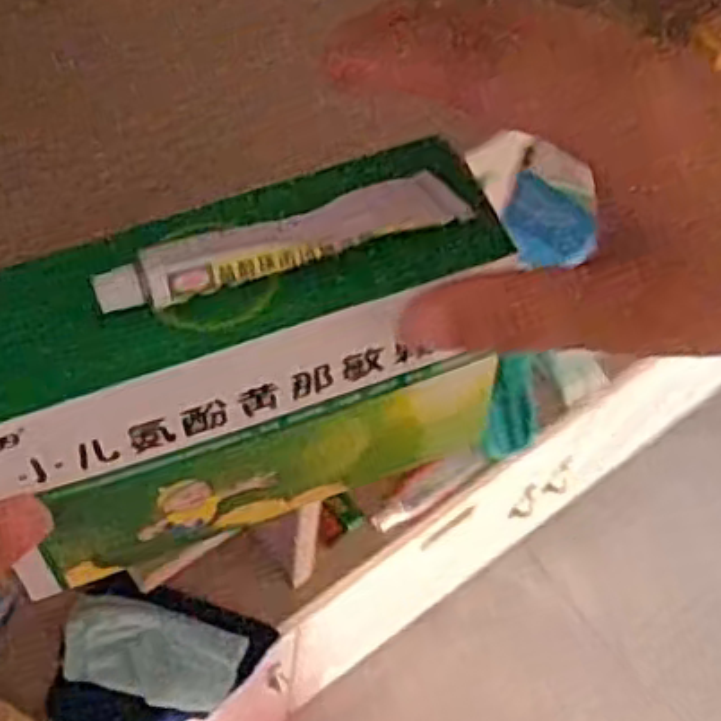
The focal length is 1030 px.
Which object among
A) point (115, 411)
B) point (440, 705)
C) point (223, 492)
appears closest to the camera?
point (115, 411)

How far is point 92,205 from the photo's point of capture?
559 mm

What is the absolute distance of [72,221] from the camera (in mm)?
559

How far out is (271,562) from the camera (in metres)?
0.951

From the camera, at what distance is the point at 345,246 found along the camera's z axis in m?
0.259

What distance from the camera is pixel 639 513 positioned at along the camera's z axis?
6.205 feet

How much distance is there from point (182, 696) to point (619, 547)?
116.9 centimetres

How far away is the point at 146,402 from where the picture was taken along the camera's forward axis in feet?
0.862

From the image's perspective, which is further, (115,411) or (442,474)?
(442,474)

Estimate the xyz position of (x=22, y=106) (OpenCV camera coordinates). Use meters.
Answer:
(-0.178, -0.133, 0.529)

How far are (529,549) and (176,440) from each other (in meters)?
1.650

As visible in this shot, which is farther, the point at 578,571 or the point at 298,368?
the point at 578,571

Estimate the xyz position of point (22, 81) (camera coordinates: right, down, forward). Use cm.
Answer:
(-17.6, -14.5, 52.4)

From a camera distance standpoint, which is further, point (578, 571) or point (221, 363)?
point (578, 571)

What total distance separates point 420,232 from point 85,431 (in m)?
0.100

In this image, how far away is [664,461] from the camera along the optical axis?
6.197 ft

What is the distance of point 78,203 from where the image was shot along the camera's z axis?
557mm

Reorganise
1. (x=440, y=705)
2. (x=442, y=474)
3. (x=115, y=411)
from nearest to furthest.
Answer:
(x=115, y=411)
(x=442, y=474)
(x=440, y=705)

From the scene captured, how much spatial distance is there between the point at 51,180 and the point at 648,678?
1.571m

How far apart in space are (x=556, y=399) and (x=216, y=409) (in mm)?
761

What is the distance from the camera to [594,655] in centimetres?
183.4

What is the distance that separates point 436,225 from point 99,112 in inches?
13.14

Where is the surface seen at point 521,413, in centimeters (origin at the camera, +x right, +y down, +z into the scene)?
(15.0, 5.1, 99.8)
